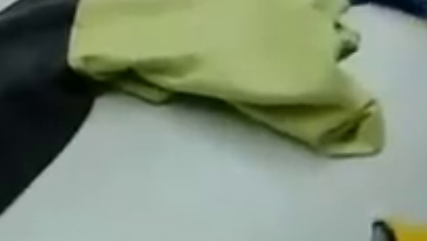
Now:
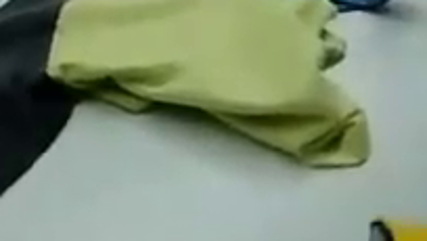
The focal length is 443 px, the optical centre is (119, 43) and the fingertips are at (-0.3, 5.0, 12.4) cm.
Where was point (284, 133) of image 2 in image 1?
[302, 123]
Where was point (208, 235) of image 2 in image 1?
[229, 224]
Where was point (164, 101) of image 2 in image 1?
[185, 92]
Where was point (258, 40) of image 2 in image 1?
[275, 32]
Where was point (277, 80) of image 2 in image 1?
[295, 71]
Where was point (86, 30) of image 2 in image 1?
[105, 22]
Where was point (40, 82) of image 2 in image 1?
[63, 74]
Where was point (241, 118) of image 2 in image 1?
[260, 108]
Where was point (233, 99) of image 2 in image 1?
[252, 89]
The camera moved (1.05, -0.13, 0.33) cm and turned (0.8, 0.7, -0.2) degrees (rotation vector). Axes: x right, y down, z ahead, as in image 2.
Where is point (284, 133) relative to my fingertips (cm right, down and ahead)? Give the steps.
Same point in image 1: (302, 123)
Lens distortion: too large to triangulate
Depth by eye ≈ 27.0 cm
Right of the camera ≈ 10.7 cm
Down from the camera ≈ 5.9 cm
Offset = (right, down, depth) - fingertips = (10.7, 5.9, 27.0) - (-0.3, 5.0, 12.4) = (11.0, 0.9, 14.6) cm
Between the fingers? no
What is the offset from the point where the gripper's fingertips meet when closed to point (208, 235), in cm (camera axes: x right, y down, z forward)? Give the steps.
Same point in image 1: (229, 224)
Lens distortion: too large to triangulate
Depth by eye ≈ 21.8 cm
Right of the camera ≈ 4.7 cm
Down from the camera ≈ 10.3 cm
Offset = (right, down, depth) - fingertips = (4.7, 10.3, 21.8) - (-0.3, 5.0, 12.4) = (5.0, 5.3, 9.4) cm
Between the fingers? no
